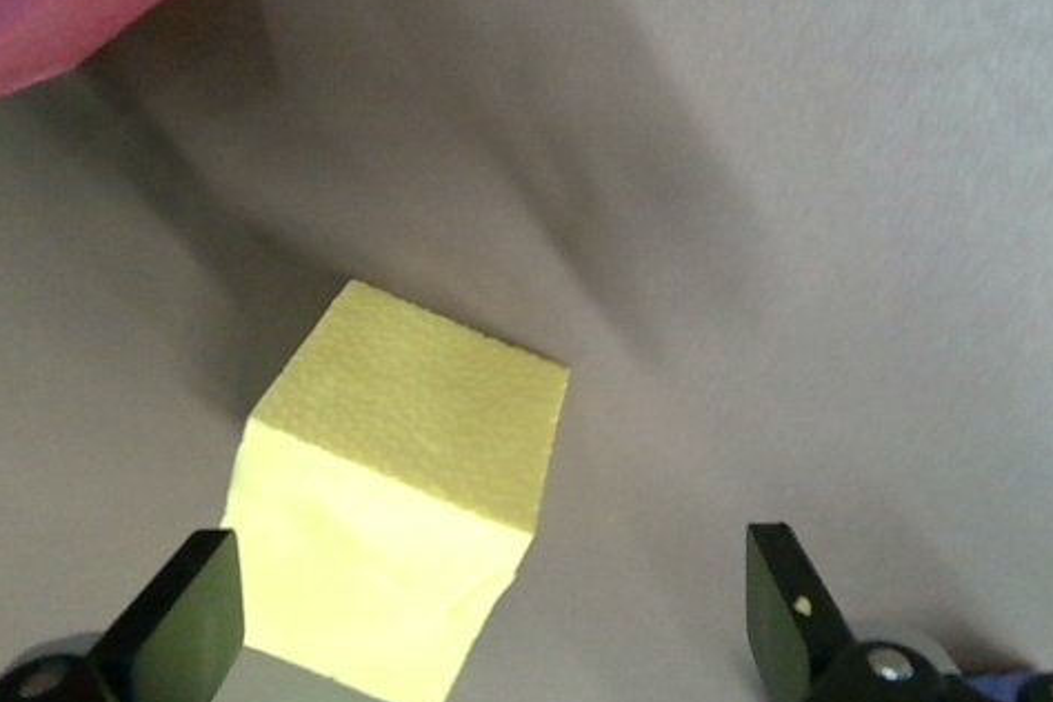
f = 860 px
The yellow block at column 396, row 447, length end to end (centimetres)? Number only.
8.3
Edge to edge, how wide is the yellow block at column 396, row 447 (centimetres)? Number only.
5.9
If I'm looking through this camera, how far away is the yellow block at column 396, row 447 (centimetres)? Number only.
17.4
